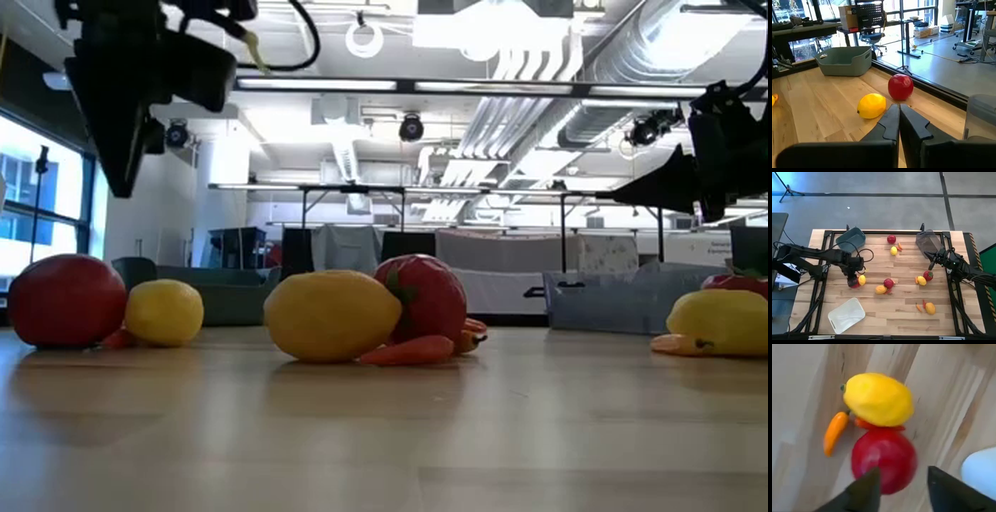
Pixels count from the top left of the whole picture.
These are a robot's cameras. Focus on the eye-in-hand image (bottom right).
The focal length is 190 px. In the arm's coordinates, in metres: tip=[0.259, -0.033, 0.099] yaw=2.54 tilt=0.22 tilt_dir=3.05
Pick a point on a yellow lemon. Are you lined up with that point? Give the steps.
Yellow lemon: pixel (877, 398)
Where the gripper would land: (886, 447)
Offset right in the image ≈ -0.007 m
Offset up in the image ≈ 0.044 m
Image right, in the arm's axes = (cos(yaw), sin(yaw)) = (cos(2.54), sin(2.54)) = (-0.824, 0.566)
Image up, in the arm's axes = (-sin(yaw), cos(yaw)) = (-0.566, -0.824)
Move = offset right × image right + offset up × image up = -0.007 × (-0.824, 0.566) + 0.044 × (-0.566, -0.824) = (-0.019, -0.040) m
Goal = tip + move = (0.259, -0.033) + (-0.019, -0.040) = (0.240, -0.073) m
Distance to move = √((-0.019)² + (-0.040)²) = 0.044 m
Lined up (within 0.02 m)? 0.044 ≥ 0.02, so no
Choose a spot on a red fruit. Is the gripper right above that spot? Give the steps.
Red fruit: pixel (883, 461)
Where the gripper would land: (886, 447)
Offset right in the image ≈ -0.004 m
Offset up in the image ≈ -0.012 m
Image right, in the arm's axes = (cos(yaw), sin(yaw)) = (cos(2.54), sin(2.54)) = (-0.824, 0.566)
Image up, in the arm's axes = (-sin(yaw), cos(yaw)) = (-0.566, -0.824)
Move = offset right × image right + offset up × image up = -0.004 × (-0.824, 0.566) + (-0.012) × (-0.566, -0.824) = (0.010, 0.008) m
Goal = tip + move = (0.259, -0.033) + (0.010, 0.008) = (0.269, -0.025) m
Distance to move = √(0.010² + 0.008²) = 0.013 m
Lined up (within 0.02 m)? 0.013 < 0.02, so yes
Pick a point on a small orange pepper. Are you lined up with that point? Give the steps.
Small orange pepper: pixel (835, 433)
Where the gripper would land: (886, 447)
Offset right in the image ≈ -0.048 m
Offset up in the image ≈ 0.008 m
Image right, in the arm's axes = (cos(yaw), sin(yaw)) = (cos(2.54), sin(2.54)) = (-0.824, 0.566)
Image up, in the arm's axes = (-sin(yaw), cos(yaw)) = (-0.566, -0.824)
Move = offset right × image right + offset up × image up = -0.048 × (-0.824, 0.566) + 0.008 × (-0.566, -0.824) = (0.035, -0.034) m
Goal = tip + move = (0.259, -0.033) + (0.035, -0.034) = (0.294, -0.067) m
Distance to move = √(0.035² + (-0.034)²) = 0.049 m
Lined up (within 0.02 m)? 0.049 ≥ 0.02, so no
